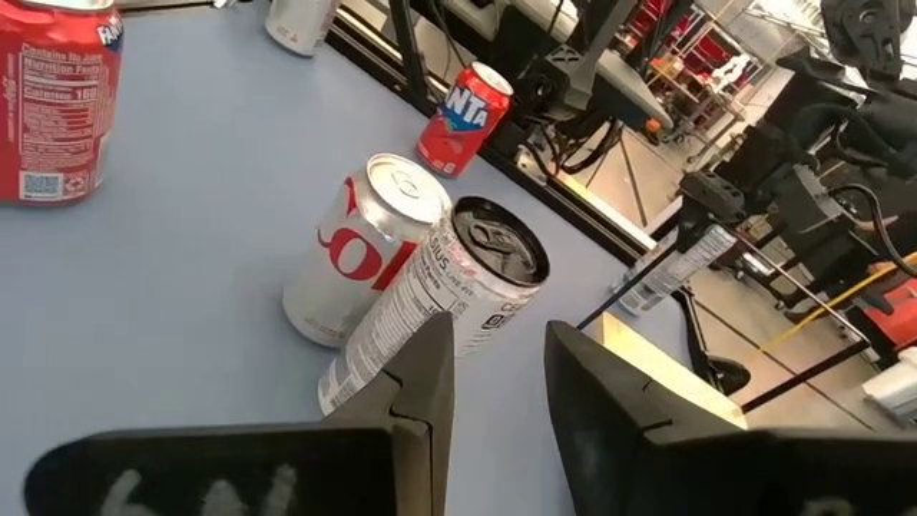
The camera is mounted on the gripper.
**Question:** In standard pixel coordinates, does the Coke can seen at (62,35) have a larger x-coordinate than the red can seen at (473,108)?
**Answer:** no

**Question:** Which one, the Coke can seen at (62,35) or the red can seen at (473,108), is not the leftmost of the two?
**Answer:** the red can

